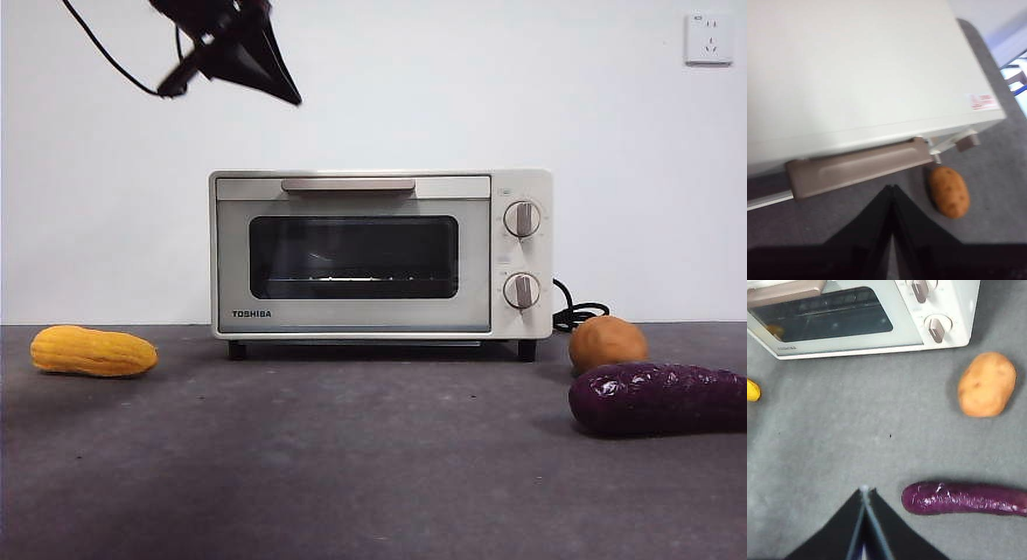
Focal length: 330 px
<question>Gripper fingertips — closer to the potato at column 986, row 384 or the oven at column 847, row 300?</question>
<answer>the potato</answer>
